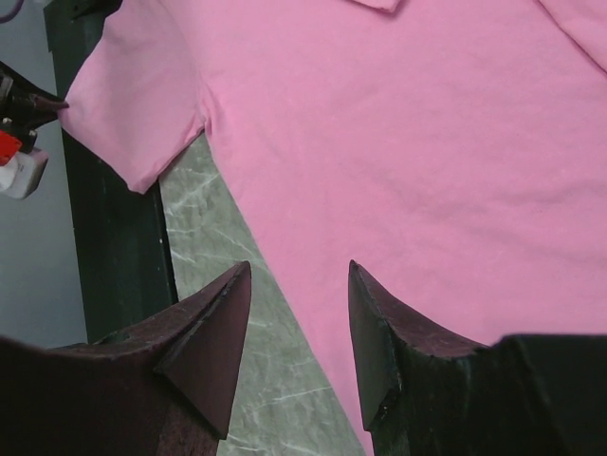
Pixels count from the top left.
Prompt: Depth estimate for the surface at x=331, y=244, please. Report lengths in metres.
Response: 0.299 metres

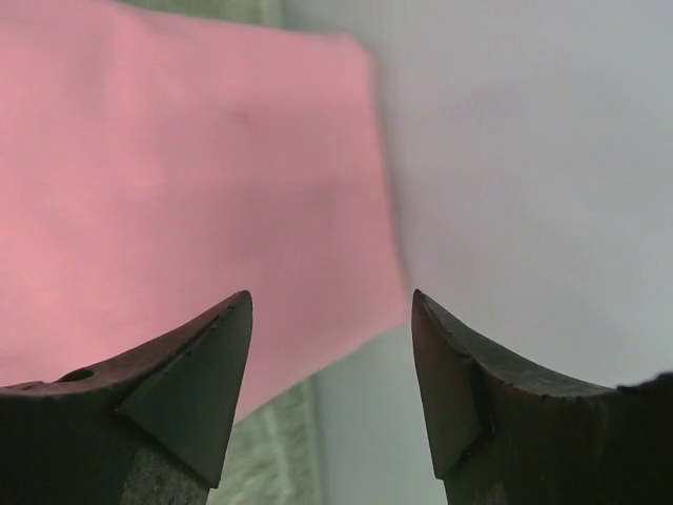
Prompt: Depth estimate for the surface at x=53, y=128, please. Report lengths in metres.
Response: 0.183 metres

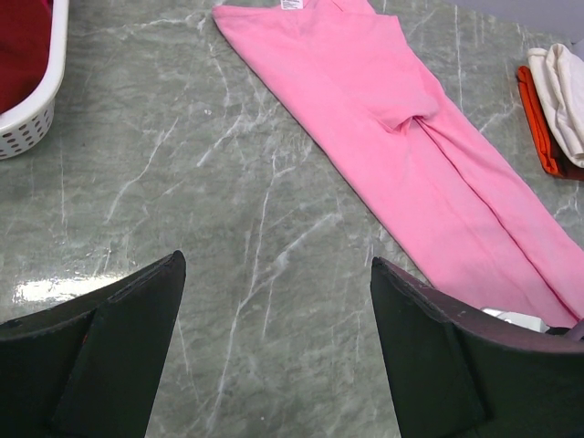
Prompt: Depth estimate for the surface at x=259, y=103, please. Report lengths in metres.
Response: 0.418 metres

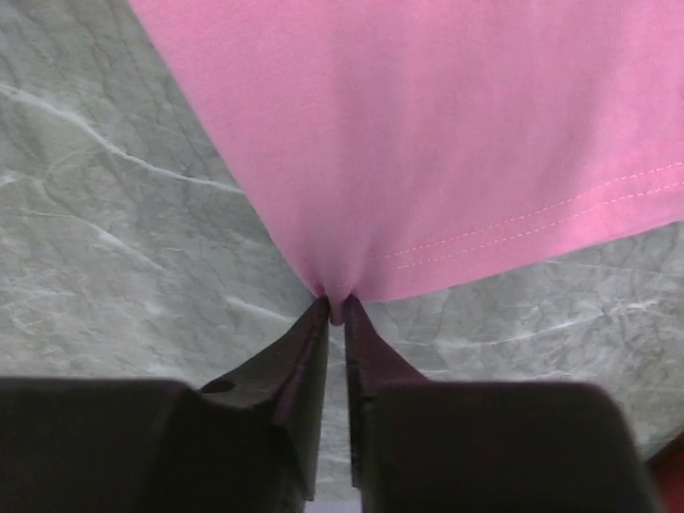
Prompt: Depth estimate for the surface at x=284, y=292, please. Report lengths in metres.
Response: 0.144 metres

